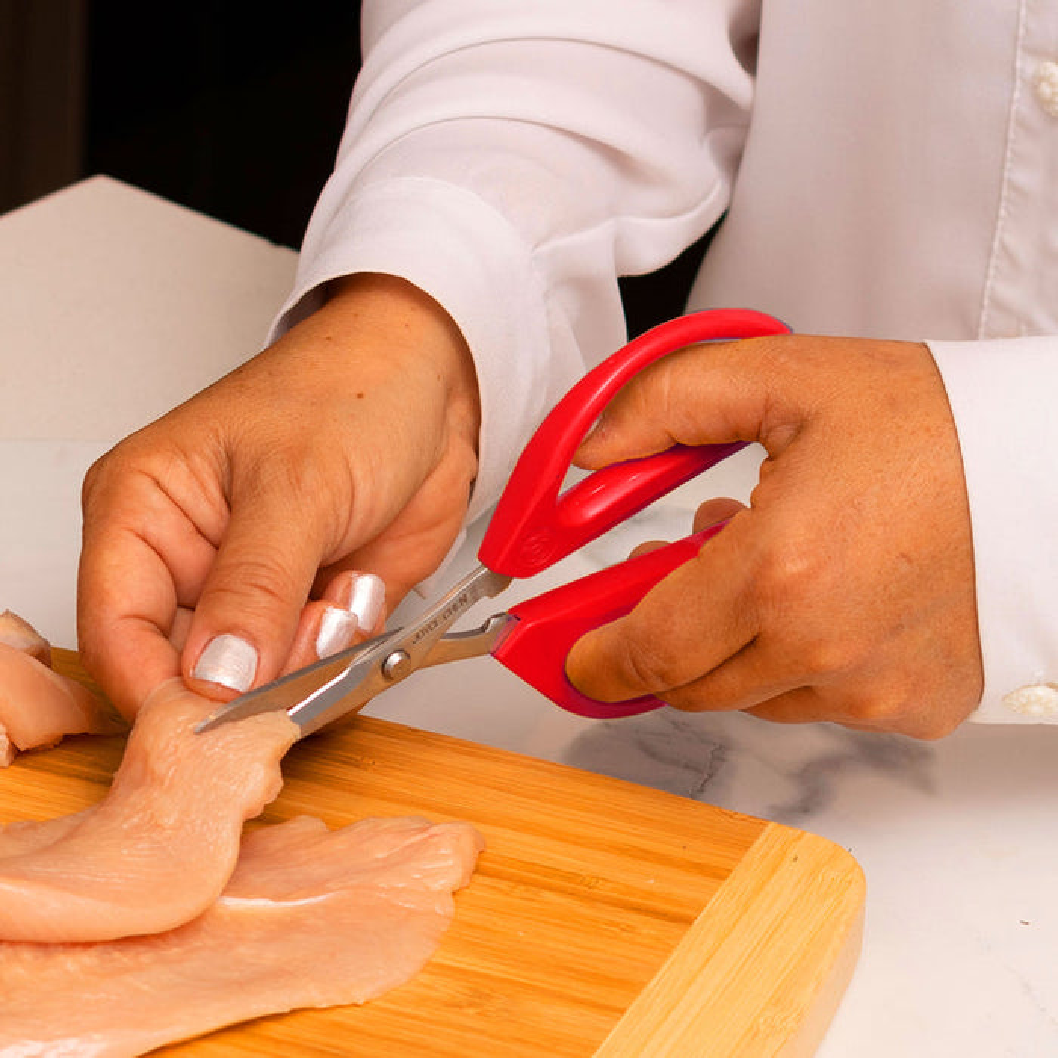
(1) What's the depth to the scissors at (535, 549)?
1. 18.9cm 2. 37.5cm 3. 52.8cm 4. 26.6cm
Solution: 3
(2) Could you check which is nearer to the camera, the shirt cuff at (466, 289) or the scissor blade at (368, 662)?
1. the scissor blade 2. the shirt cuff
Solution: 1
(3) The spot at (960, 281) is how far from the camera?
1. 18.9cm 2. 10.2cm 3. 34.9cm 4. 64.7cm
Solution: 4
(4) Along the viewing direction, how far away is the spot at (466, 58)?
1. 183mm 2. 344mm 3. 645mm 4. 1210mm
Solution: 3
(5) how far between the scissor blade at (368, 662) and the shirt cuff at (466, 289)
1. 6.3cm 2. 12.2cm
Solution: 2
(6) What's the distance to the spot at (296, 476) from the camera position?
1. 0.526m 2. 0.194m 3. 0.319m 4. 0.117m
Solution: 1
